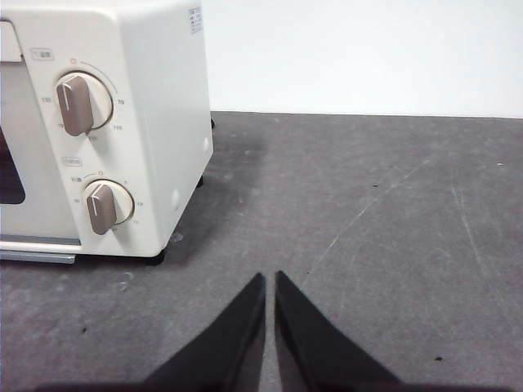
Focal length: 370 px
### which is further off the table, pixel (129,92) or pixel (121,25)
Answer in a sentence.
Pixel (121,25) is higher.

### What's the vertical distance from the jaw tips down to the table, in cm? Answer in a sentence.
The tips are 13.0 cm up.

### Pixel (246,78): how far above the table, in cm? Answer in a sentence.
It's 6.3 cm up.

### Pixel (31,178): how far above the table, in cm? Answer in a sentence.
It's 9.3 cm up.

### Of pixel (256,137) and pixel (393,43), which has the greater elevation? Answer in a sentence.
It's pixel (393,43).

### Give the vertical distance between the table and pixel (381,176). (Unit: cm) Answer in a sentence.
Its height is 0.0 cm.

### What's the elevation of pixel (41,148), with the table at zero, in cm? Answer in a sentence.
Its height is 11.8 cm.

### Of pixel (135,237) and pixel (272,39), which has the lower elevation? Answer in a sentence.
It's pixel (135,237).

